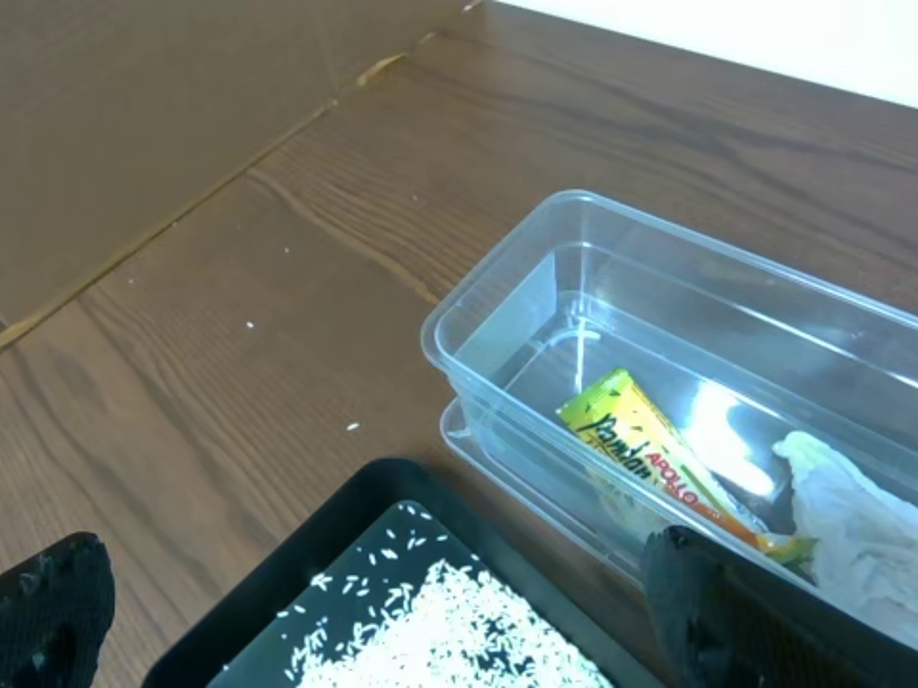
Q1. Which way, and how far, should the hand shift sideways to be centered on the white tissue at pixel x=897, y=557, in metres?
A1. right 0.228 metres

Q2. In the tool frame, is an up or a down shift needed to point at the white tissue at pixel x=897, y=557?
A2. down

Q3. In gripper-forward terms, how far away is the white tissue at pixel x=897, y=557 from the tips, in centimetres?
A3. 12.9 centimetres

